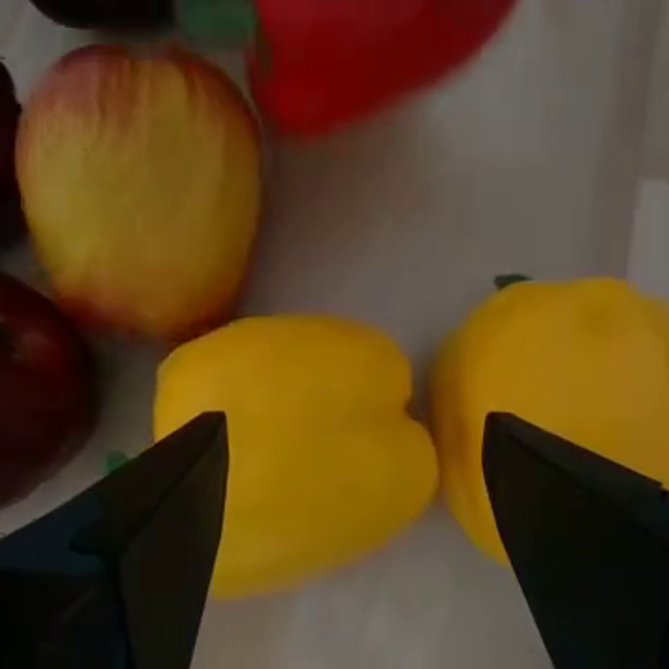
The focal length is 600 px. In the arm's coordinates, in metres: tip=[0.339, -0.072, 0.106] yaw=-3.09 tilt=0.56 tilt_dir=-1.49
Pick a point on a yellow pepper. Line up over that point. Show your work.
Yellow pepper: pixel (288, 443)
Going straight down, the gripper lands at: (352, 451)
Error right in the image ≈ -0.016 m
Error up in the image ≈ 0.003 m
Image right, in the arm's axes = (cos(yaw), sin(yaw)) = (cos(-3.09), sin(-3.09)) = (-0.999, -0.052)
Image up, in the arm's axes = (-sin(yaw), cos(yaw)) = (0.052, -0.999)
Move = error right × image right + error up × image up = -0.016 × (-0.999, -0.052) + 0.003 × (0.052, -0.999) = (0.016, -0.002) m
Target = tip + move = (0.339, -0.072) + (0.016, -0.002) = (0.355, -0.074) m
Distance to move = √(0.016² + (-0.002)²) = 0.016 m
Lined up before moving (within 0.02 m)? 0.016 < 0.02, so yes
